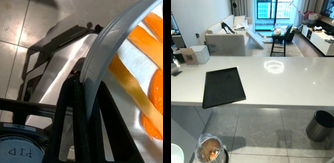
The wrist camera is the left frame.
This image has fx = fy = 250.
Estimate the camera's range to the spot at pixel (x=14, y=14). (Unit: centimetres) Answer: 104
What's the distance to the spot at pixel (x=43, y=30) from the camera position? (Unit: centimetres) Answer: 109
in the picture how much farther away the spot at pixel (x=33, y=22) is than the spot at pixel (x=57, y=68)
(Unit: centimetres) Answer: 20
